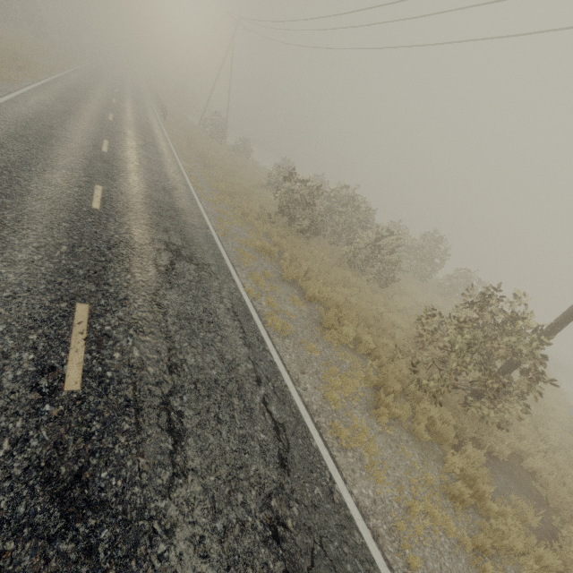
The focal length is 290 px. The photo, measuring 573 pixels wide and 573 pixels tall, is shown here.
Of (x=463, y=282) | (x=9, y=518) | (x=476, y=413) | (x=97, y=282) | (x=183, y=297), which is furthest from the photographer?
(x=463, y=282)

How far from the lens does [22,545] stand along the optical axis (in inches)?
98.0

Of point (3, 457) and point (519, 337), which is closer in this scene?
point (3, 457)

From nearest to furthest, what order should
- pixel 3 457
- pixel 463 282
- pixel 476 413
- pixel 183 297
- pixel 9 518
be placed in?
pixel 9 518 < pixel 3 457 < pixel 183 297 < pixel 476 413 < pixel 463 282

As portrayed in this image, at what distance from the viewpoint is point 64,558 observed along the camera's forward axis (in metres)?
2.54

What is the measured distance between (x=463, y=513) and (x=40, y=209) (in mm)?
10953

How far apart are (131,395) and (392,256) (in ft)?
42.5

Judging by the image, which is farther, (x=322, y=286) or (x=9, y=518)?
(x=322, y=286)

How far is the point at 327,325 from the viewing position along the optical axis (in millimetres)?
8664

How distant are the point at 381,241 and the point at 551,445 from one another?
9.62 meters

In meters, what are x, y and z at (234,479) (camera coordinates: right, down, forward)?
(-0.69, 2.54, 3.78)

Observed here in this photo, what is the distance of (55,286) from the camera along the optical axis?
4.97m

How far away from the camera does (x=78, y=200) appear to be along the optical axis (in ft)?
25.2

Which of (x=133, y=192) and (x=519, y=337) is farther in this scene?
(x=133, y=192)

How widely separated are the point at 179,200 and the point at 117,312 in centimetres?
759

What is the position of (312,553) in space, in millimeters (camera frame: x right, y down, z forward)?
(314, 3287, 3523)

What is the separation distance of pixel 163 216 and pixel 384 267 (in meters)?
10.7

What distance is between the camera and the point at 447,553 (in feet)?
15.1

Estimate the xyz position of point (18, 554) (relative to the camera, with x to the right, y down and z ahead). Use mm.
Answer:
(-2285, 2285, 2441)

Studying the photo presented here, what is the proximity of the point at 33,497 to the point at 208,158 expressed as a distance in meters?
22.1

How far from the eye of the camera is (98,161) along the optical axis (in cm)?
1064

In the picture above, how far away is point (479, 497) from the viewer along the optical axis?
19.2 feet
